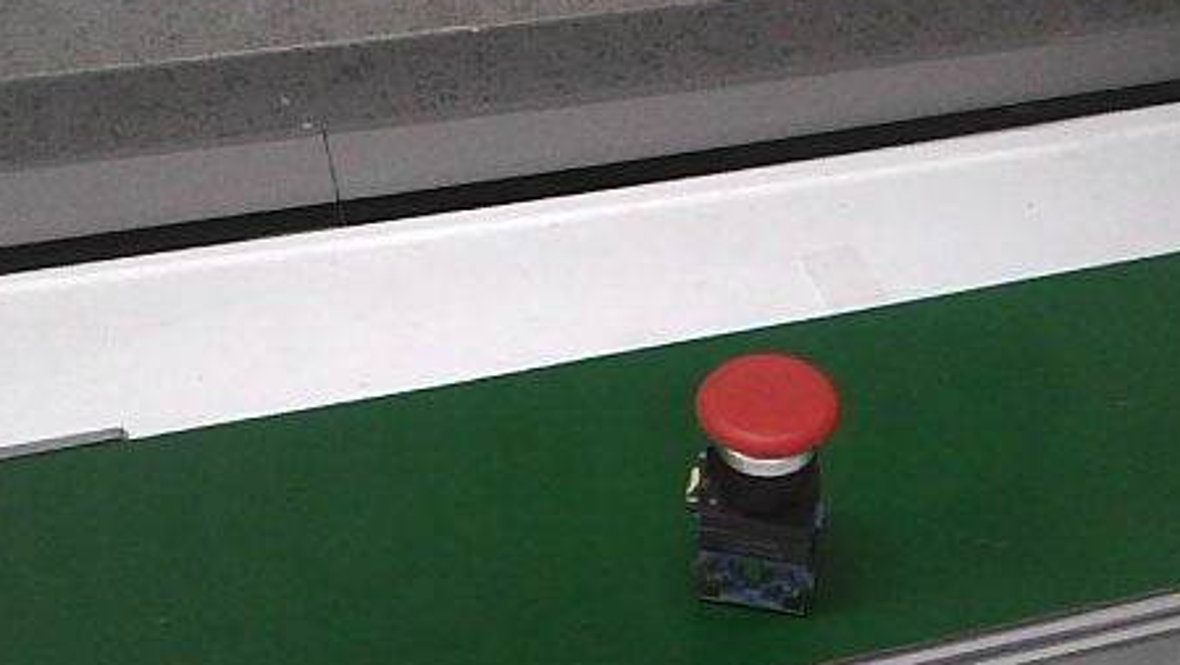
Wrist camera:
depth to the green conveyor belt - 384 mm.
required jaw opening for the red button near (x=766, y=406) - 38 mm.
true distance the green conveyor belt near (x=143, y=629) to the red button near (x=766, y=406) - 196 mm.
